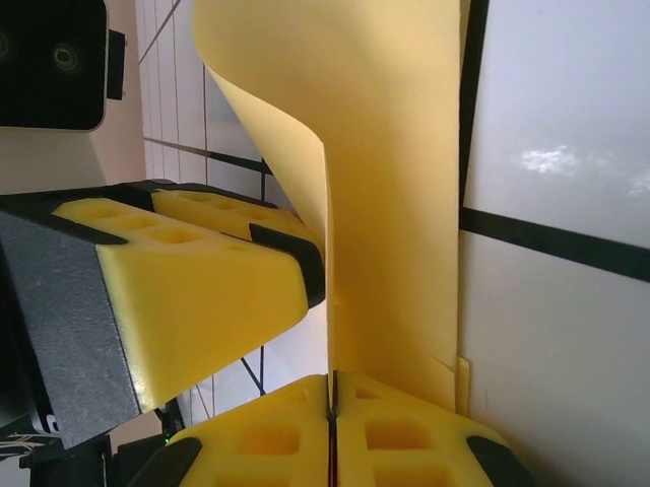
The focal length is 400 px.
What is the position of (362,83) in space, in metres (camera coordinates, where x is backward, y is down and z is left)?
(-0.085, -0.035, -0.008)

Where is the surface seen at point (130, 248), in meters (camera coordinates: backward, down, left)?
(-0.077, 0.000, 0.037)

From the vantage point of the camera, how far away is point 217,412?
278 mm

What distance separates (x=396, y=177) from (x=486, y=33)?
0.029m

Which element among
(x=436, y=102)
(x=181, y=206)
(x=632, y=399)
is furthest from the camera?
(x=181, y=206)

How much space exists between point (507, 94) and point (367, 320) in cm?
5.5

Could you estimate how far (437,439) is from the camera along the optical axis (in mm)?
63

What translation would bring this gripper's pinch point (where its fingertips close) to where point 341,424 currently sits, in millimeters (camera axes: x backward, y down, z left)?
(26, -5, -1)

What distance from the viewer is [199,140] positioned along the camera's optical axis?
0.253 meters

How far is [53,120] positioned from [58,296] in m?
0.063

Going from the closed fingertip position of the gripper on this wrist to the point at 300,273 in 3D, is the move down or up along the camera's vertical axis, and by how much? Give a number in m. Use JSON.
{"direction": "up", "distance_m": 0.029}

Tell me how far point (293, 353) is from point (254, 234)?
0.059 m

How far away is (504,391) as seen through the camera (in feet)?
0.218

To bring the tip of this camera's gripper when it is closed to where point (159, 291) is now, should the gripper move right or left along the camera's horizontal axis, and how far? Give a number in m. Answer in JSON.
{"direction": "left", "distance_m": 0.034}

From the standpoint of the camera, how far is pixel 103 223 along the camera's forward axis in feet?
0.293

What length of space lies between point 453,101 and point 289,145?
4.5cm

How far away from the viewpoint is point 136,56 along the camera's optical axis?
1.867 feet

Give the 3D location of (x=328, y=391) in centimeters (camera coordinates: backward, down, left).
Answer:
(-7.9, 2.8, -0.1)

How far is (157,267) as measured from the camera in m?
0.077

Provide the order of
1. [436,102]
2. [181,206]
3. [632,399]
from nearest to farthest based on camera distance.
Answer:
[632,399] → [436,102] → [181,206]

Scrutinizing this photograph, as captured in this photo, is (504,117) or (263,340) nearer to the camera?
(504,117)

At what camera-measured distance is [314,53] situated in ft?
0.315

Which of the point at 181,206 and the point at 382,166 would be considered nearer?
the point at 382,166

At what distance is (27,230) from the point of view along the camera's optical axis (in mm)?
84

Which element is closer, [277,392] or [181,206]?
[277,392]

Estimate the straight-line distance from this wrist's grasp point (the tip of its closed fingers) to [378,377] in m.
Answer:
0.011

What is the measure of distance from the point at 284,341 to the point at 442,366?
0.283ft
